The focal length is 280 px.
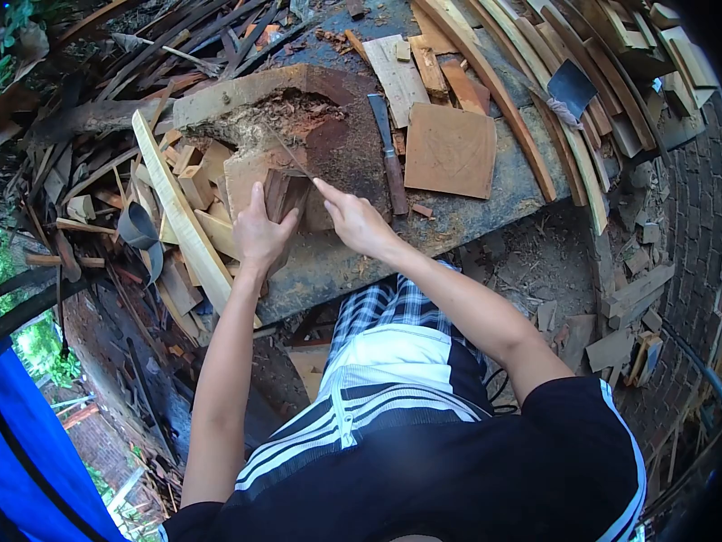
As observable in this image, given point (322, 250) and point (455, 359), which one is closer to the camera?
point (455, 359)

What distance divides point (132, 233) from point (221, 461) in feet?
2.35

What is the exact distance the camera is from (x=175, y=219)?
590mm

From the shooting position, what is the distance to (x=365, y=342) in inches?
15.74

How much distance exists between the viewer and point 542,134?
48.0 cm

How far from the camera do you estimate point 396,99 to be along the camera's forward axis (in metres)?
0.49

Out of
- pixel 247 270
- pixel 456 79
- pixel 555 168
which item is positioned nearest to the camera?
pixel 247 270

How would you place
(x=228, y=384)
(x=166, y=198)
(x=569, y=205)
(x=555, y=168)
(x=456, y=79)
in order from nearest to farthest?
(x=228, y=384) < (x=456, y=79) < (x=555, y=168) < (x=166, y=198) < (x=569, y=205)

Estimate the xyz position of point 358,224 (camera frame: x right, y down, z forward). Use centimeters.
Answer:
(-0.3, -5.8, 34.6)

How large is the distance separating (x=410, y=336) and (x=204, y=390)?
0.28 m

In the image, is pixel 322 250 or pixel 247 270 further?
pixel 322 250

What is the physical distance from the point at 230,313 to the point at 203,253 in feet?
1.29

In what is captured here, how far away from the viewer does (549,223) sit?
108.4 cm

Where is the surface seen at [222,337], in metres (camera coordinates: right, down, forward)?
(-0.170, 0.083, 0.307)

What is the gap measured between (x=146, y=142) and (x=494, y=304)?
0.82 meters

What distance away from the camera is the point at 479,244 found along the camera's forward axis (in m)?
1.15

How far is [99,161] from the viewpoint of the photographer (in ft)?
2.96

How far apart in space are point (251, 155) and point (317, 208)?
0.535 feet

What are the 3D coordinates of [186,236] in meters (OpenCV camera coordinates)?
(-0.449, -0.091, 0.612)

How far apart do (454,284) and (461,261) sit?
93.7 centimetres

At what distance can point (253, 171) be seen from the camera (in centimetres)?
46.8

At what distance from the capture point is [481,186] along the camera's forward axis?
531mm

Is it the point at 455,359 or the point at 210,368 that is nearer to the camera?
the point at 210,368
